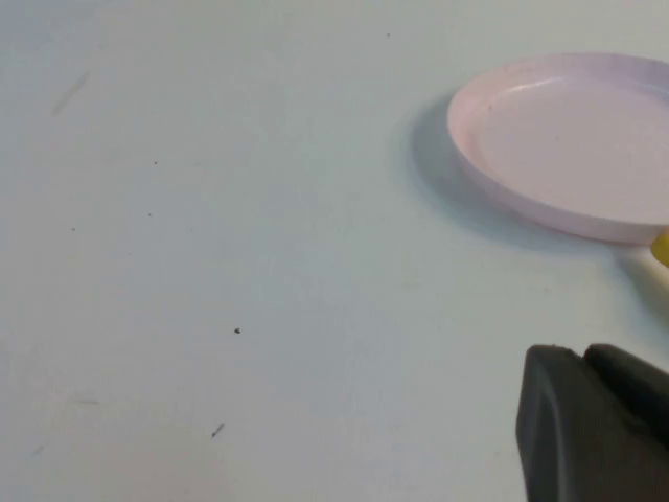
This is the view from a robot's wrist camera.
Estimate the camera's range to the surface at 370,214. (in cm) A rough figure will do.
35 cm.
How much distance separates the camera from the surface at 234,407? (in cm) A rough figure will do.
26 cm.
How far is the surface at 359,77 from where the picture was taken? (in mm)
471 mm.
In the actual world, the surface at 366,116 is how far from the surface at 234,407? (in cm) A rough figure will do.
24 cm.
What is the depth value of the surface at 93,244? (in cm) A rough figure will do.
34 cm.
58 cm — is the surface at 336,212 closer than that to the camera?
Yes.
